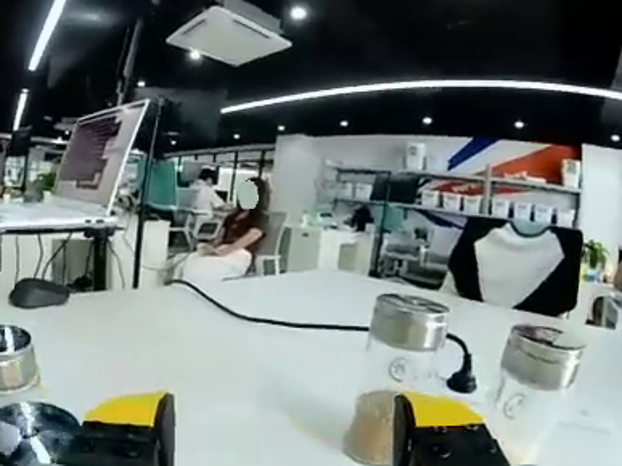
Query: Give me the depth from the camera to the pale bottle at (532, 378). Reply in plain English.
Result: In camera coordinates, the pale bottle at (532, 378) has a depth of 14.6 centimeters.
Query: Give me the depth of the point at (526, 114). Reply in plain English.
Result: In camera coordinates, the point at (526, 114) has a depth of 410.1 centimeters.
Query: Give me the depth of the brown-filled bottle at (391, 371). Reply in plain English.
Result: In camera coordinates, the brown-filled bottle at (391, 371) has a depth of 20.2 centimeters.
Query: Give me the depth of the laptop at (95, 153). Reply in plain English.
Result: In camera coordinates, the laptop at (95, 153) has a depth of 60.5 centimeters.
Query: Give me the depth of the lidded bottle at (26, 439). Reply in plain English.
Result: In camera coordinates, the lidded bottle at (26, 439) has a depth of 6.6 centimeters.
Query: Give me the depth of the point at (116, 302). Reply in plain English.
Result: In camera coordinates, the point at (116, 302) has a depth of 45.7 centimeters.
